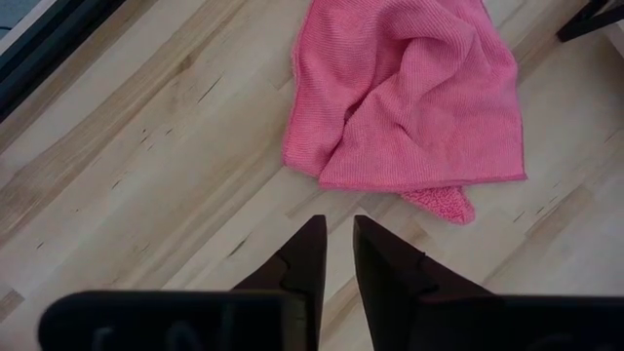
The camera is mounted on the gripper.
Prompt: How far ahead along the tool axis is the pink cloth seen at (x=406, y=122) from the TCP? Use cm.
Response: 14.9cm.

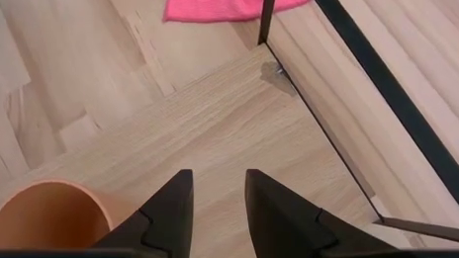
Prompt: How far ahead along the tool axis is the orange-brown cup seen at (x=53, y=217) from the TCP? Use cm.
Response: 10.9cm.

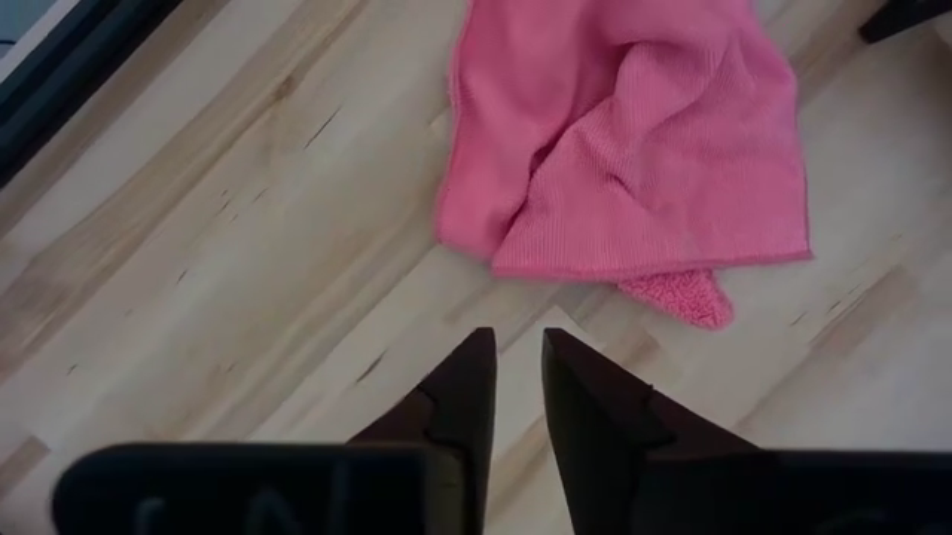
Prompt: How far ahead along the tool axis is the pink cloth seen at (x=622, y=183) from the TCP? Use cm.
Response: 15.2cm.

